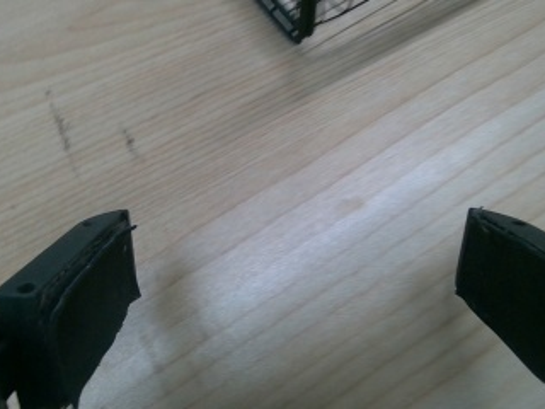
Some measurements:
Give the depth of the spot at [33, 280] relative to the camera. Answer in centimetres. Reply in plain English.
The spot at [33, 280] sits about 6.0 cm away.
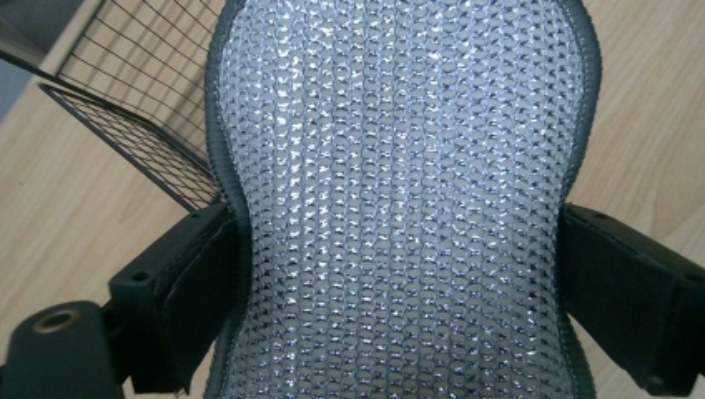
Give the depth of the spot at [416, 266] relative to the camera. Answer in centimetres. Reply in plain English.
The spot at [416, 266] sits about 7.9 cm away.
